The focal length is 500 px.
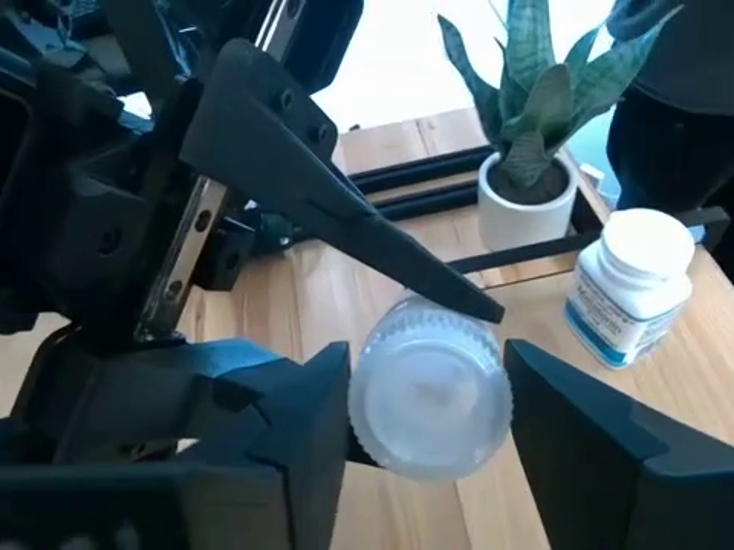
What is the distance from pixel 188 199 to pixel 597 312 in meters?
0.217

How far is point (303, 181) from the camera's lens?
118mm

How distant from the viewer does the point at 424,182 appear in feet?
1.921

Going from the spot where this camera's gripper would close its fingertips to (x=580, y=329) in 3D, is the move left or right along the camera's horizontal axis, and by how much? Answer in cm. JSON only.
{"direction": "right", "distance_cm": 10.7}

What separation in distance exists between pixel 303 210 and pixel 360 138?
1.829 feet

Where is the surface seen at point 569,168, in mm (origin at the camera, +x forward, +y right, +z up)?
(469, 196, 102)

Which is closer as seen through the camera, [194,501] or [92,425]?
[194,501]

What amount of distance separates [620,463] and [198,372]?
99mm

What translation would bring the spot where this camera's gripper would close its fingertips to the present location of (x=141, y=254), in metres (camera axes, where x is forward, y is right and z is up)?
(0.009, -0.068, 0.024)

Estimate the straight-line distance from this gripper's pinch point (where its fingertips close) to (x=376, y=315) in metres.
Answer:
0.385

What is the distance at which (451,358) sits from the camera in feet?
0.297

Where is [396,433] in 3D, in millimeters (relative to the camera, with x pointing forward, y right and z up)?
(93, 6, -30)

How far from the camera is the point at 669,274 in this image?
0.215m

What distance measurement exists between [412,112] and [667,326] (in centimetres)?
49.7

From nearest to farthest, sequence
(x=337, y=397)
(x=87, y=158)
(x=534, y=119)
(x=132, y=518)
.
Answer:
(x=132, y=518), (x=337, y=397), (x=87, y=158), (x=534, y=119)

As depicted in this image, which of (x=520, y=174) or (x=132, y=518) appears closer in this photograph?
(x=132, y=518)

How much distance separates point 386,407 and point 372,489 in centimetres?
33.5

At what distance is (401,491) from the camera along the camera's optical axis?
15.35 inches

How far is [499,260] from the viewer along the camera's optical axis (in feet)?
1.070

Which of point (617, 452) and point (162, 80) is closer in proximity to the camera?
point (617, 452)

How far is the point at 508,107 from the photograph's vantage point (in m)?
0.412

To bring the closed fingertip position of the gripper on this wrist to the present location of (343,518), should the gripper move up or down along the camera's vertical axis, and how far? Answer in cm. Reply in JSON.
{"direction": "down", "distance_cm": 17.1}

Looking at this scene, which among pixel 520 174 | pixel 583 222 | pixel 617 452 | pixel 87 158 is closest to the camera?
pixel 617 452

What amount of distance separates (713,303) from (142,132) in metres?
0.310

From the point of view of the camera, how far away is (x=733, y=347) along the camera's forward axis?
265 millimetres

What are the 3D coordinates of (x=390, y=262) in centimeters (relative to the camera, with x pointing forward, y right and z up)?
(12.0, 0.6, 0.3)

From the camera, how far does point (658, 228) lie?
0.227 meters
